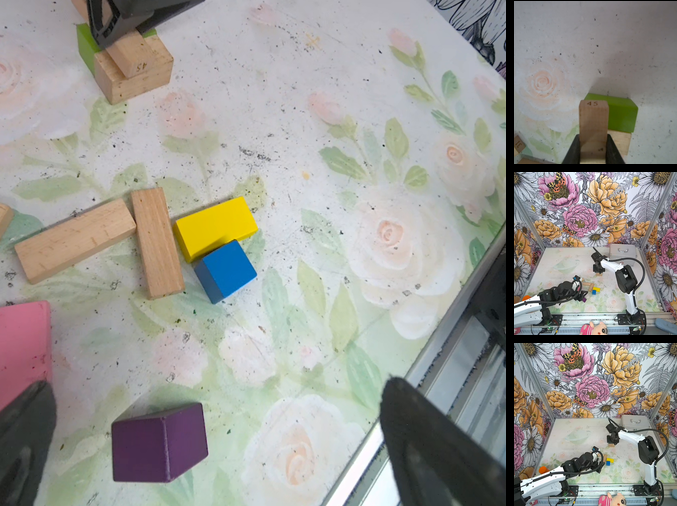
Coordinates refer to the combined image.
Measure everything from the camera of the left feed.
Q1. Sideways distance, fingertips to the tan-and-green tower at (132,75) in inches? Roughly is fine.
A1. 3 inches left

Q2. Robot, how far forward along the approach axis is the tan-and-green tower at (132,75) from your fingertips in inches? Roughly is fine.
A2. around 9 inches

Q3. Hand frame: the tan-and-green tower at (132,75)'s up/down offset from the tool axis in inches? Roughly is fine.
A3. 2 inches up

